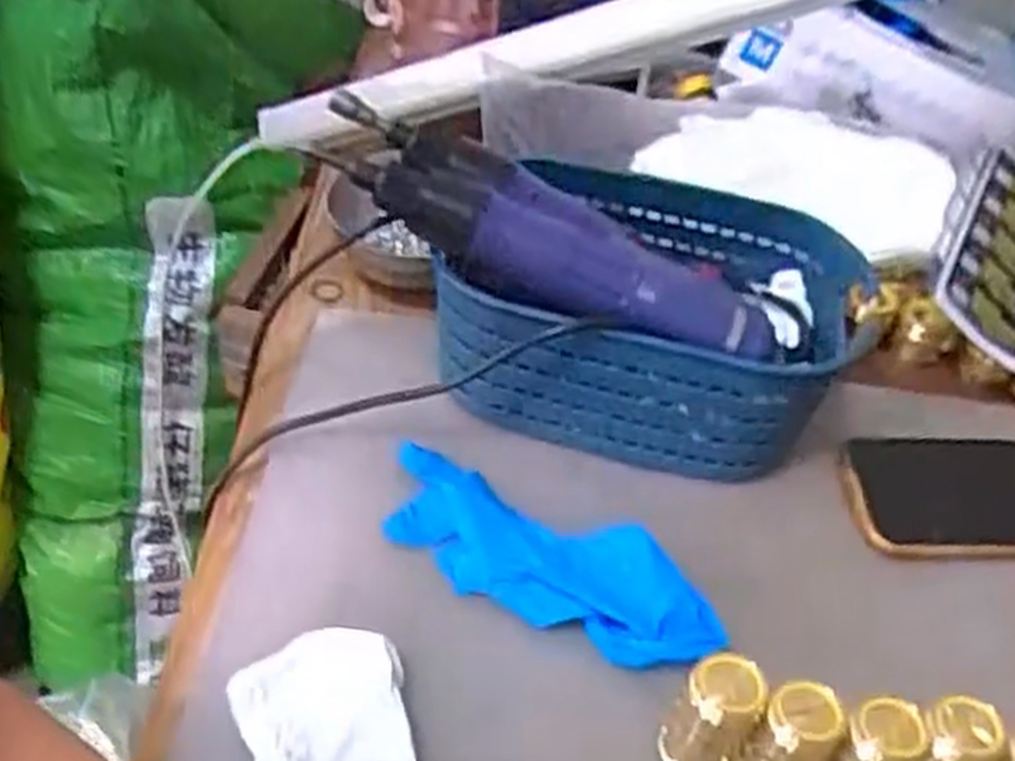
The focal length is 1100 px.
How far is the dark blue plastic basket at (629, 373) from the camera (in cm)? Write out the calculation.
Endpoints: (435, 258), (859, 357)
Actual span ≈ 23.8 cm
Span in pixels = √((859 − 435)² + (357 − 258)²) = 435 px
Depth = focal length × actual span / span in pixels = 1100 × 23.8 / 435 = 60.2 cm
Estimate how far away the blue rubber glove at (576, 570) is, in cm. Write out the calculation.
Endpoints: (408, 496), (729, 642)
Actual span ≈ 17.3 cm
Span in pixels = √((729 − 408)² + (642 − 496)²) = 353 px
Depth = focal length × actual span / span in pixels = 1100 × 17.3 / 353 = 53.9 cm
